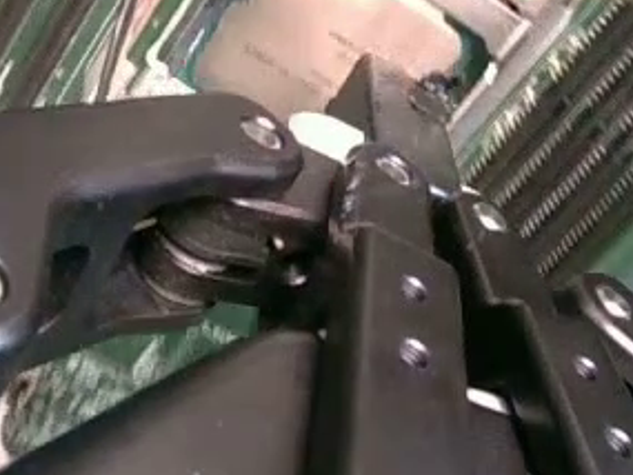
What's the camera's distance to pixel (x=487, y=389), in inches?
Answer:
It's about 4.0in away.
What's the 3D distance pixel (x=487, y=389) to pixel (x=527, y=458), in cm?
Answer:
About 1.3cm, straight-line.
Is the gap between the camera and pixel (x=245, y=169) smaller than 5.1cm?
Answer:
no
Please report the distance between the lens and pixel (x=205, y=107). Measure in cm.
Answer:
That's 11.0cm.
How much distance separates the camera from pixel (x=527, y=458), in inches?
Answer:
It's roughly 3.5in from the lens.
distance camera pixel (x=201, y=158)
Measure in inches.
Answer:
Depth: 3.9in.
